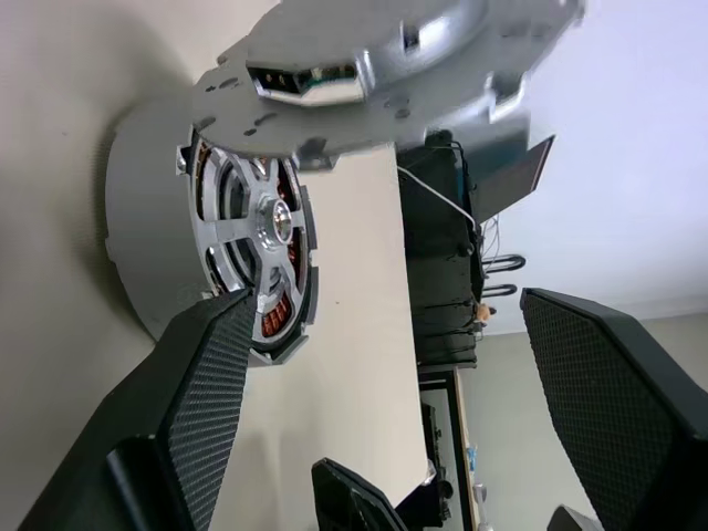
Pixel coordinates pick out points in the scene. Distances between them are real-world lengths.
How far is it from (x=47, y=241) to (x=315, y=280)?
4.23 inches

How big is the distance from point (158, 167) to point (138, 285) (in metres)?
0.031

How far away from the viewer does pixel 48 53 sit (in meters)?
0.104

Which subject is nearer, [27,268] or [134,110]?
[27,268]

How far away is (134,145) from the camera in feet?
0.362

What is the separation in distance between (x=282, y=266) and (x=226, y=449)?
0.085 meters

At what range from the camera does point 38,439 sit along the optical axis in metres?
0.089

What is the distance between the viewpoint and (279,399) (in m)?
0.197

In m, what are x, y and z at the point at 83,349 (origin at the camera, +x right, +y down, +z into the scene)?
(-0.065, 0.020, 0.103)

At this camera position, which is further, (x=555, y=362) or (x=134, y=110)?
(x=134, y=110)

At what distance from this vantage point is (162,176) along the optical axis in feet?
0.349

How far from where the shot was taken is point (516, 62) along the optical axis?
0.078 metres

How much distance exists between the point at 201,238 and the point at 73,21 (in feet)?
0.222

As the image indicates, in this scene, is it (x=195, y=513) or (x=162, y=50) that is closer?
(x=195, y=513)

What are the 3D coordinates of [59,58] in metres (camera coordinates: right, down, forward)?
(-0.074, -0.053, 0.107)

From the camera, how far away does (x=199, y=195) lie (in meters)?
0.114

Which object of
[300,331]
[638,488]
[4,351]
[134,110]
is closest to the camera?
[638,488]

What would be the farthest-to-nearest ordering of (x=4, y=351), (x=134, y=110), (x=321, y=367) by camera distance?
(x=321, y=367) > (x=134, y=110) > (x=4, y=351)

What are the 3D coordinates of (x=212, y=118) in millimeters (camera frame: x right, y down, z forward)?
(-33, -34, 99)

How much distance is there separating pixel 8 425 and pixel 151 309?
40 millimetres

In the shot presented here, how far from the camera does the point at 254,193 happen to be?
0.143m

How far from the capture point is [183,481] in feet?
0.201

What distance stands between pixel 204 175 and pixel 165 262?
0.085ft
